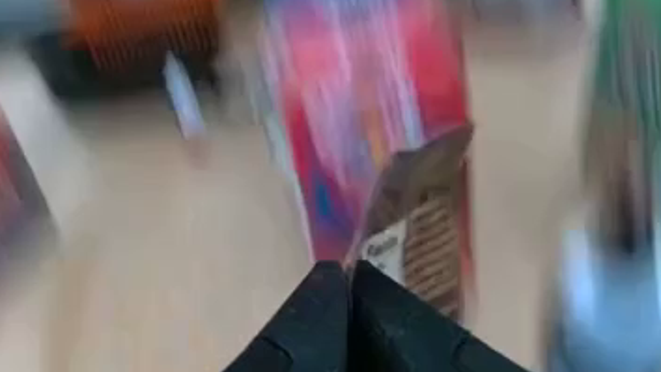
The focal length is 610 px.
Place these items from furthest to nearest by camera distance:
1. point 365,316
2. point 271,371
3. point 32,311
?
point 32,311 > point 365,316 > point 271,371

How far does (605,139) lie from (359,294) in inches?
10.52

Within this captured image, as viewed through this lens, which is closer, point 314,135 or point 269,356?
point 269,356

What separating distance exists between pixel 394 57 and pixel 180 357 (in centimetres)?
17.4

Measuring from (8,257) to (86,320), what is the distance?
0.07m

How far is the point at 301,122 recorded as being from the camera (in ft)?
0.78

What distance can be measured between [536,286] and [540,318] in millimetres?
21

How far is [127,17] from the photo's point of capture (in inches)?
21.42

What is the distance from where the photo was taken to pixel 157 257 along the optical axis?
35.7cm

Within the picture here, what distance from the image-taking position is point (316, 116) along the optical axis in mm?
236

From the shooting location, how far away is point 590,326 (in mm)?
163

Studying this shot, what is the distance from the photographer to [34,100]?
584mm

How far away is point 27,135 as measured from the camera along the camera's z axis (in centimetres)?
51.8

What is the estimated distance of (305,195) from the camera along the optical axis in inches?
10.13

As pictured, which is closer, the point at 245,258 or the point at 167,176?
the point at 245,258

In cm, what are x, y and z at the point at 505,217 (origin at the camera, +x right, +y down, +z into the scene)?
(9.8, 1.8, 35.0)

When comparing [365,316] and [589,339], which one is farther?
[589,339]

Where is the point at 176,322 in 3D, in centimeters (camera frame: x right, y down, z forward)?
(-8.1, 7.2, 31.1)

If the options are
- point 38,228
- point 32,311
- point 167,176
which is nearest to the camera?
point 32,311

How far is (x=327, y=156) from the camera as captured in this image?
0.807 ft

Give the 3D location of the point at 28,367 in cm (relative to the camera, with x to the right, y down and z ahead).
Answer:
(-15.5, 9.3, 29.6)

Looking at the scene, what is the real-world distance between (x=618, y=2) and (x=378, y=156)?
0.14 m
